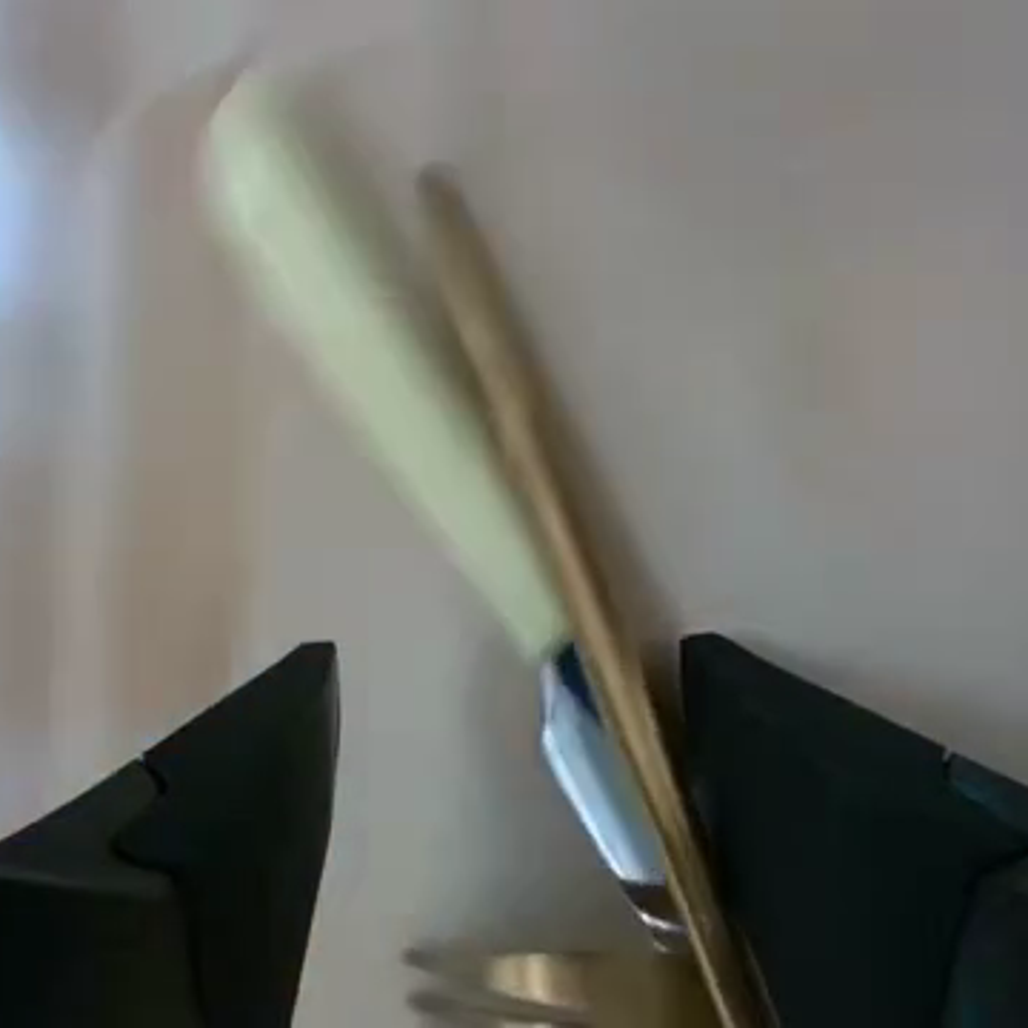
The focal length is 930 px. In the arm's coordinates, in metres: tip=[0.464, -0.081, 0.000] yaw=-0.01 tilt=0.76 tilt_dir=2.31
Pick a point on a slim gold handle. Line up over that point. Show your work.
Slim gold handle: pixel (532, 401)
Going straight down, the gripper lands at: (513, 684)
Gap right in the picture ≈ 0.005 m
Gap up in the picture ≈ 0.034 m
Picture right, in the arm's axes = (cos(yaw), sin(yaw)) = (cos(-0.01), sin(-0.01)) = (1.000, -0.010)
Picture up, in the arm's axes = (-sin(yaw), cos(yaw)) = (0.010, 1.000)
Move = gap right · picture right + gap up · picture up = 0.005 · (1.000, -0.010) + 0.034 · (0.010, 1.000) = (0.005, 0.034) m
Goal = tip + move = (0.464, -0.081) + (0.005, 0.034) = (0.469, -0.047) m
Length of the move = √(0.005² + 0.034²) = 0.034 m
Already lined up (within 0.02 m)? 0.034 ≥ 0.02, so no
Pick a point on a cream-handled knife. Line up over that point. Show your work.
Cream-handled knife: pixel (369, 372)
Going straight down, the gripper lands at: (513, 684)
Gap right in the picture ≈ -0.018 m
Gap up in the picture ≈ 0.042 m
Picture right, in the arm's axes = (cos(yaw), sin(yaw)) = (cos(-0.01), sin(-0.01)) = (1.000, -0.010)
Picture up, in the arm's axes = (-sin(yaw), cos(yaw)) = (0.010, 1.000)
Move = gap right · picture right + gap up · picture up = -0.018 · (1.000, -0.010) + 0.042 · (0.010, 1.000) = (-0.018, 0.042) m
Goal = tip + move = (0.464, -0.081) + (-0.018, 0.042) = (0.446, -0.039) m
Length of the move = √((-0.018)² + 0.042²) = 0.046 m
Already lined up (within 0.02 m)? 0.046 ≥ 0.02, so no
